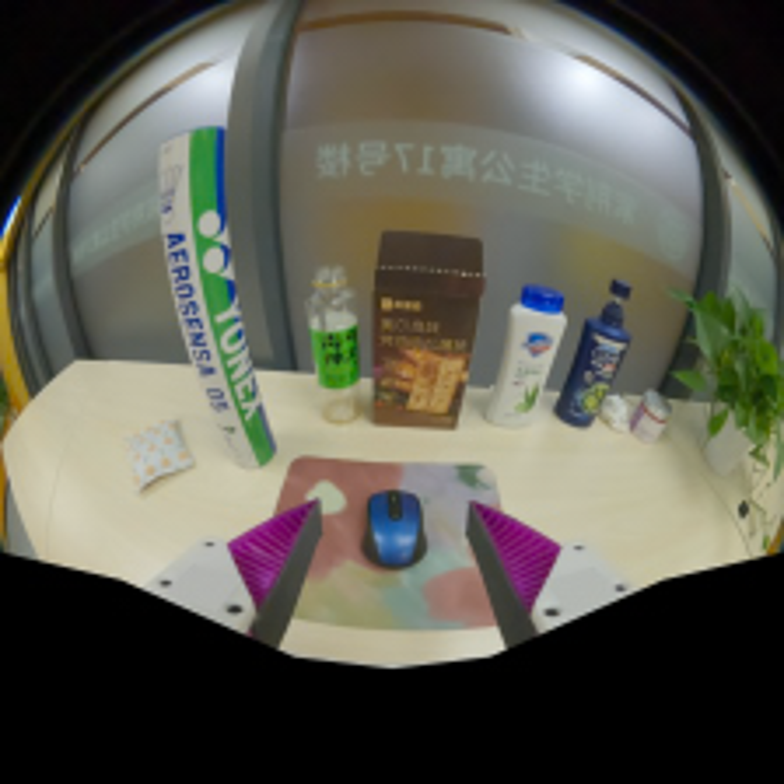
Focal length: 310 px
(1) In a mirrored copy of the camera image, which side of the dark blue bottle at (607, 341) would the blue computer mouse at (397, 533) appear on: left or right? Return JSON.
Solution: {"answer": "right"}
(2) Which side of the dark blue bottle at (607, 341) is the inner side, facing the blue computer mouse at (397, 533), in the image, left or right? Return JSON.
Solution: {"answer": "left"}
(3) Which of the blue computer mouse at (397, 533) or the brown box at (428, 288) would leave more free room in a box after being packed? Return JSON.
Solution: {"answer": "the blue computer mouse"}
(4) Suppose a gap were cut just big enough for the blue computer mouse at (397, 533) to drop through. Could the brown box at (428, 288) be dropped through it? Return JSON.
Solution: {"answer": "no"}
